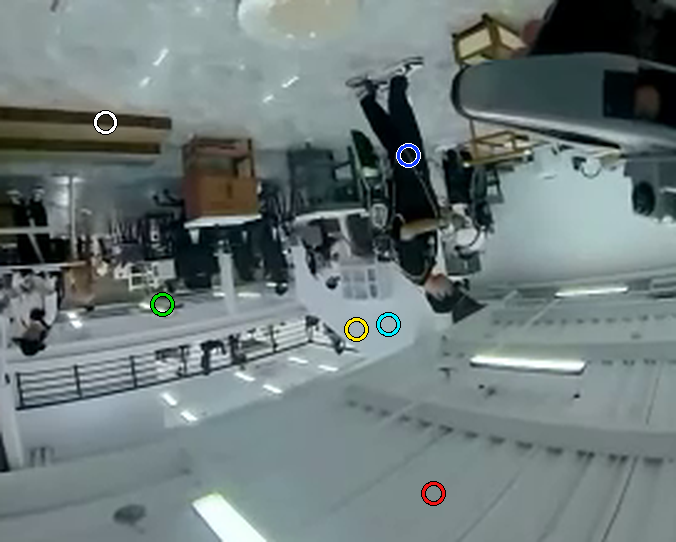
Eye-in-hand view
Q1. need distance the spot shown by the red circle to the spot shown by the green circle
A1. 4.11 m.

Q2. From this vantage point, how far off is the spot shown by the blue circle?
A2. 2.22 m.

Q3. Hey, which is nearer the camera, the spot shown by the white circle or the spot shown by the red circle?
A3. The spot shown by the white circle.

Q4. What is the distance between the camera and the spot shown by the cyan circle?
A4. 5.28 m.

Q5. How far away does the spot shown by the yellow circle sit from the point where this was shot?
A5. 5.49 m.

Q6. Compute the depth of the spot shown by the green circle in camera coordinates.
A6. 5.00 m.

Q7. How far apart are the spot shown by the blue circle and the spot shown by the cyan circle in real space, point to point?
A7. 3.38 m.

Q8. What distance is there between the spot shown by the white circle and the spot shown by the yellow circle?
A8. 4.25 m.

